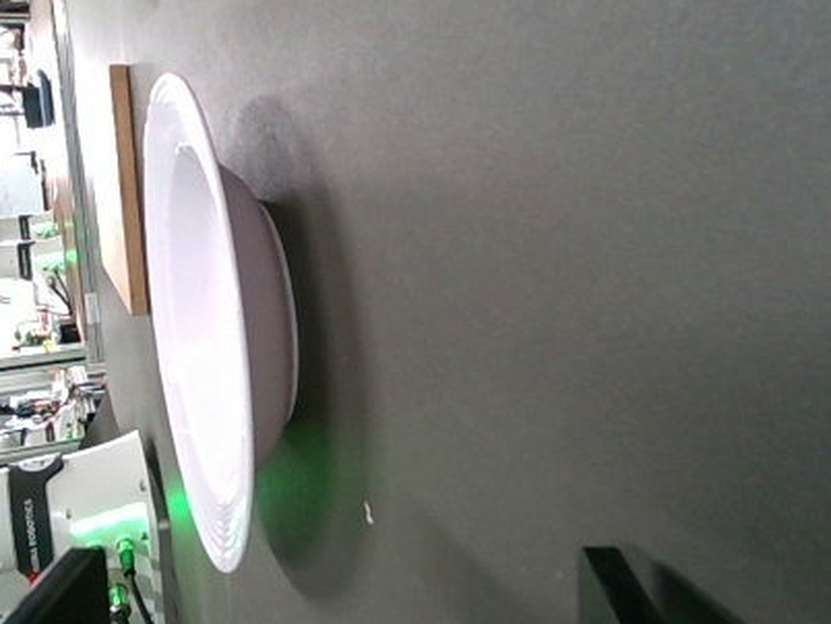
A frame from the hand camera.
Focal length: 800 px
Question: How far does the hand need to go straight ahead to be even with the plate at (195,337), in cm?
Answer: 26.1cm

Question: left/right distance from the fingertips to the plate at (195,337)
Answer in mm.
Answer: Left by 84mm

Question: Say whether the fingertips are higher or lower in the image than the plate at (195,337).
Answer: Lower

